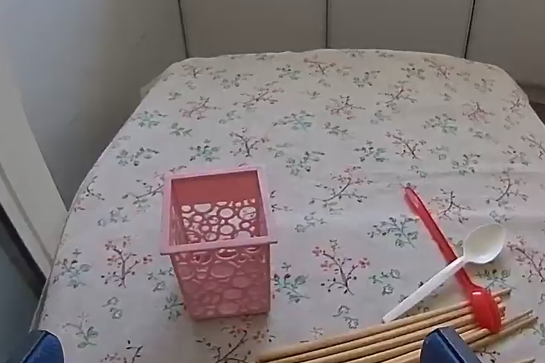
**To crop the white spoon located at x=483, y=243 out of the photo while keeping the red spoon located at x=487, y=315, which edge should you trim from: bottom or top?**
top

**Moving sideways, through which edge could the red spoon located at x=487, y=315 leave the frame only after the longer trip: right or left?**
left

